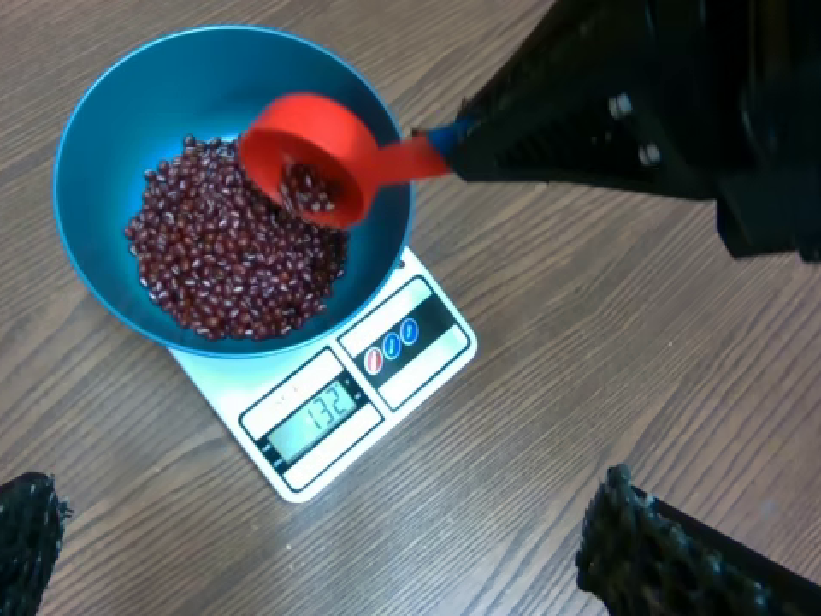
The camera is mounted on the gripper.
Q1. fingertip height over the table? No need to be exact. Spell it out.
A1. two hundred forty-four millimetres

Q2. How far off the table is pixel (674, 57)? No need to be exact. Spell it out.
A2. two hundred forty-seven millimetres

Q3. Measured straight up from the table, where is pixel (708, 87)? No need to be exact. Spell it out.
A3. two hundred forty-four millimetres

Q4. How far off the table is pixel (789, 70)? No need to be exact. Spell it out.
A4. two hundred seventy millimetres

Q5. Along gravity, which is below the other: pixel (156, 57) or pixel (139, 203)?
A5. pixel (139, 203)

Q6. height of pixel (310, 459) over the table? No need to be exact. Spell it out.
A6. seventeen millimetres

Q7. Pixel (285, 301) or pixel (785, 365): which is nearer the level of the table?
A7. pixel (785, 365)

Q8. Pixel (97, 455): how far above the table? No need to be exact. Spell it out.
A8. zero millimetres

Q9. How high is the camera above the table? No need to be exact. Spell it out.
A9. three hundred forty-four millimetres

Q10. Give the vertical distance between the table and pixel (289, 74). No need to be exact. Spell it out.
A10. eighty-three millimetres

